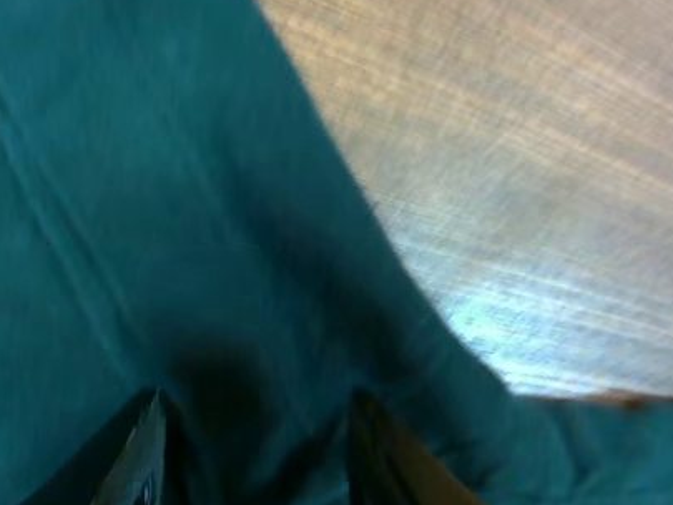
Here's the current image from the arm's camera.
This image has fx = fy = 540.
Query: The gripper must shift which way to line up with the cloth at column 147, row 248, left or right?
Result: left
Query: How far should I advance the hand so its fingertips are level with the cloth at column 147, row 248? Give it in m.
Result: 0.023 m
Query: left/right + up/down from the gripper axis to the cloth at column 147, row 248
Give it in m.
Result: left 0.021 m; up 0.021 m
